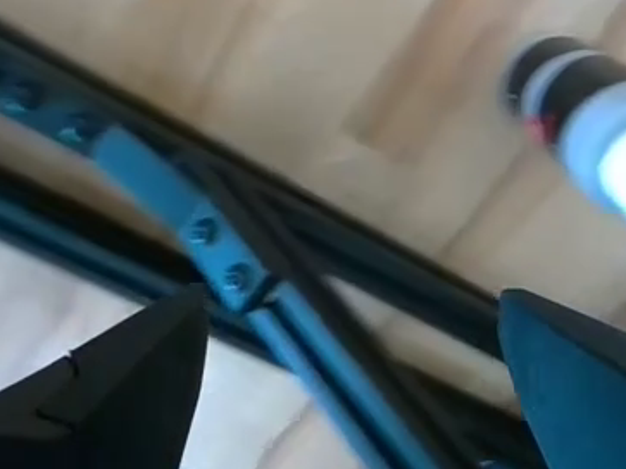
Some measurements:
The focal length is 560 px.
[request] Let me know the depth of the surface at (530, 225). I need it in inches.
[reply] 9.5 in
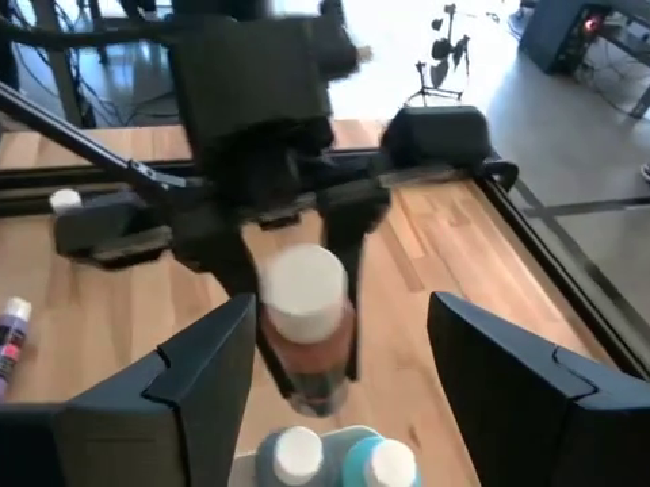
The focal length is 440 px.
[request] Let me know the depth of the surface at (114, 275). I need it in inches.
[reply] 20.1 in
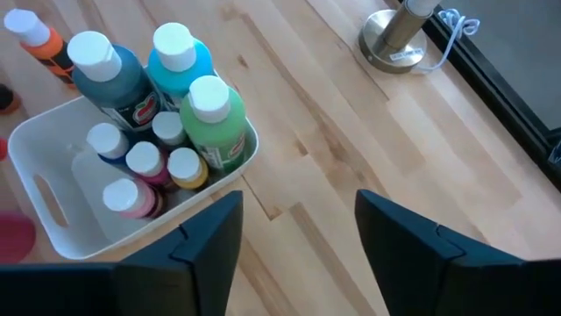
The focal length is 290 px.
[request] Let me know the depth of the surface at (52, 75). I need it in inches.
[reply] 13.9 in
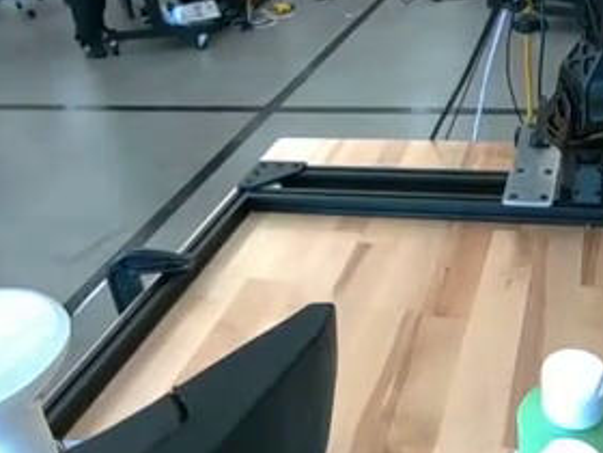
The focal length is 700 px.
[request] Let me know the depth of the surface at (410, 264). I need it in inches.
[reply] 25.6 in
